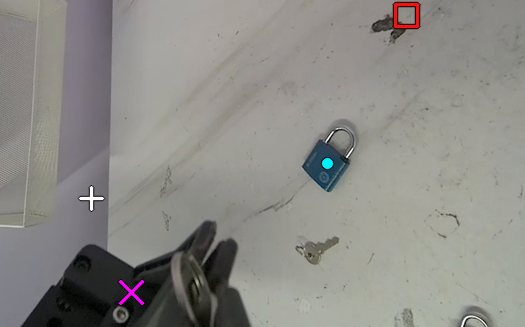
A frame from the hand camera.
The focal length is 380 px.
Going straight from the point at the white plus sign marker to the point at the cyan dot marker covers 50 centimetres.
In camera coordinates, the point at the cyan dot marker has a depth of 40 centimetres.
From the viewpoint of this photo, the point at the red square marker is 37 centimetres away.
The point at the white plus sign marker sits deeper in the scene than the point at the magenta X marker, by 54 centimetres.
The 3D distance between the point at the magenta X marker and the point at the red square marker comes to 33 centimetres.
